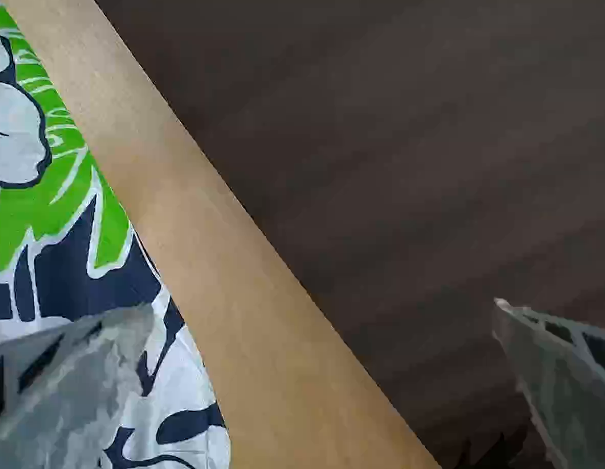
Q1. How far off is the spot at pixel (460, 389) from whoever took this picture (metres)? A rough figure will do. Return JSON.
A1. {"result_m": 1.27}

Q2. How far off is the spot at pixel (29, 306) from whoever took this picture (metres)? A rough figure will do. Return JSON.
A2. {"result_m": 0.19}

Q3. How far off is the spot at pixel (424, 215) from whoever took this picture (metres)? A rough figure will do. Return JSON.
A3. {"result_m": 1.01}

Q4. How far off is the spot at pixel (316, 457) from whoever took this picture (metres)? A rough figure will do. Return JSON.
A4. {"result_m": 0.39}

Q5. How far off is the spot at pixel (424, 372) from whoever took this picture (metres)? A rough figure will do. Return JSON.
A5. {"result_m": 1.25}

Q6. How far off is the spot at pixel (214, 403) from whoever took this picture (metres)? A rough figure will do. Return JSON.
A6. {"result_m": 0.25}

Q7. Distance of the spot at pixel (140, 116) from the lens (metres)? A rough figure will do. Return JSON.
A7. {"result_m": 0.36}

